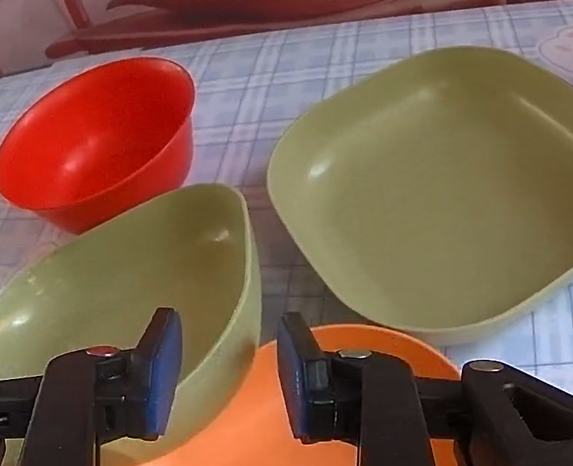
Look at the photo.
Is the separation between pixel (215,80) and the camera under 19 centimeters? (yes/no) No
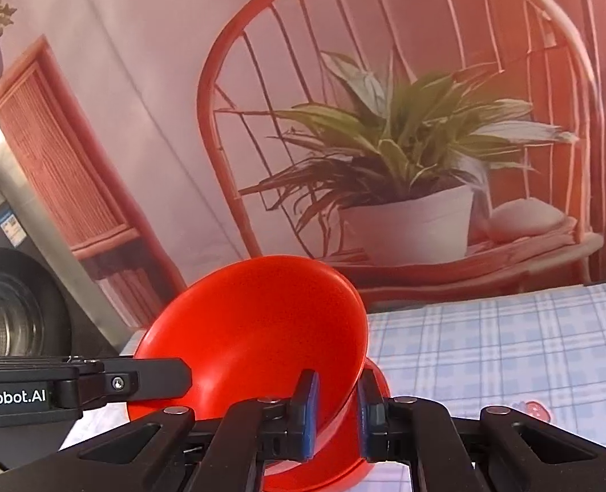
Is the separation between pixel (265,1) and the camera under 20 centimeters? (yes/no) No
